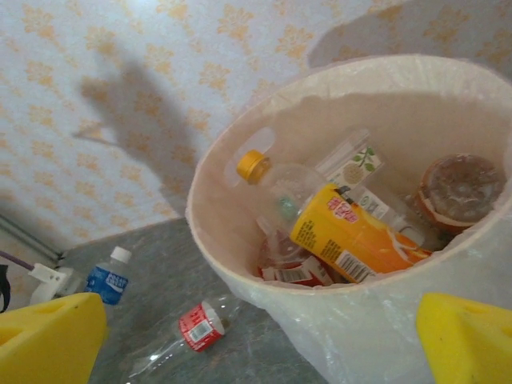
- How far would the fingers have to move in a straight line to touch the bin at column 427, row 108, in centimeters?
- About 29.7 cm.
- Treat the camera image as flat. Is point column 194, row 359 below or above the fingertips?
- Below.
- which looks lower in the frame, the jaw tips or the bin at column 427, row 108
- The jaw tips.
